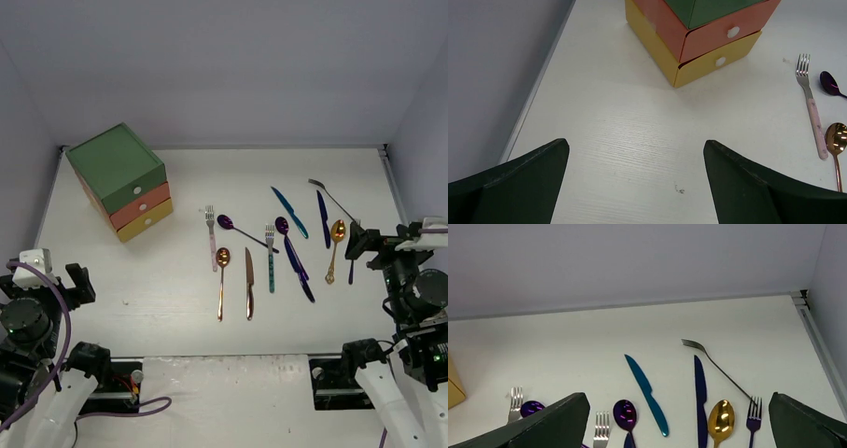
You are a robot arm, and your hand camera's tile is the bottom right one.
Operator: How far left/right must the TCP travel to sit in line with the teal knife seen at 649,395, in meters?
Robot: 0.052 meters left or so.
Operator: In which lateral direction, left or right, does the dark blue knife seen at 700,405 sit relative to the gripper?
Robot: That's right.
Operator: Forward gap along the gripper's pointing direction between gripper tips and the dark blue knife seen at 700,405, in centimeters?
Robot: 20.6 centimeters forward.
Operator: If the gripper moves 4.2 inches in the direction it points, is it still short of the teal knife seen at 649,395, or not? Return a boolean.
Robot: True
